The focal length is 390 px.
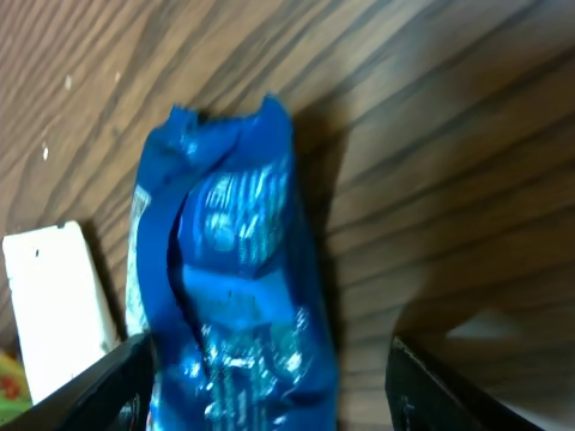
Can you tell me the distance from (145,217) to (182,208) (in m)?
0.011

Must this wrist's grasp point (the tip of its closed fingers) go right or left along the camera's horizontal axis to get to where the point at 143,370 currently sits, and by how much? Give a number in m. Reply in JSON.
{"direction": "left", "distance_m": 0.028}

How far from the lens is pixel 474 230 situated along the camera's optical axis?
0.081 meters

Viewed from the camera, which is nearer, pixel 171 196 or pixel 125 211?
pixel 171 196

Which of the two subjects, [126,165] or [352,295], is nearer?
[352,295]

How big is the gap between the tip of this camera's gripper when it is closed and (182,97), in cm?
7.3

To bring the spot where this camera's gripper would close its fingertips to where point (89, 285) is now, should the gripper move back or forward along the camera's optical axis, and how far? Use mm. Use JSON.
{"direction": "forward", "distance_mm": 58}

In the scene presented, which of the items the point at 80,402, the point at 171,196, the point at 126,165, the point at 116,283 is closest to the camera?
the point at 80,402

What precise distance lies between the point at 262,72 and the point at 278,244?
1.71 inches

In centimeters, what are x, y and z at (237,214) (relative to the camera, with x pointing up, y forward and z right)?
(0.0, 7.7, -1.0)

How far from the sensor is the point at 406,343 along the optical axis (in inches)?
3.46

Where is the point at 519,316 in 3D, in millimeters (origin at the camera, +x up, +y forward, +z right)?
(-21, 82, 48)

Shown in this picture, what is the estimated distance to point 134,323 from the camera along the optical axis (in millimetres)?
91

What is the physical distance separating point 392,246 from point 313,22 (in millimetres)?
53

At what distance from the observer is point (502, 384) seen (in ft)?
0.290

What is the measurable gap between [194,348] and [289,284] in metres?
0.028

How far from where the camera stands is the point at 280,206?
0.076 m

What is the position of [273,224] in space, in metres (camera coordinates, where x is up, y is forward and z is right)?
(-0.002, 0.076, -0.003)

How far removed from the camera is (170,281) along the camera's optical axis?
0.279 ft

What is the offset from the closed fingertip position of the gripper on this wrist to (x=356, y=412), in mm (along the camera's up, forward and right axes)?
(-22, 18, 25)

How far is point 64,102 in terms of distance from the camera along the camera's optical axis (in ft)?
0.448

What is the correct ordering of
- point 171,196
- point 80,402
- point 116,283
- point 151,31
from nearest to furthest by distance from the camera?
1. point 80,402
2. point 171,196
3. point 151,31
4. point 116,283

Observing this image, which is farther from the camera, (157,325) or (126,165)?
(126,165)

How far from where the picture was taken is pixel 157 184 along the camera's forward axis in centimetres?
8.8

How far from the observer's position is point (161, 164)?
0.295ft

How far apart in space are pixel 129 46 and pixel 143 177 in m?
0.048

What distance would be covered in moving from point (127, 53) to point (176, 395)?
0.097m
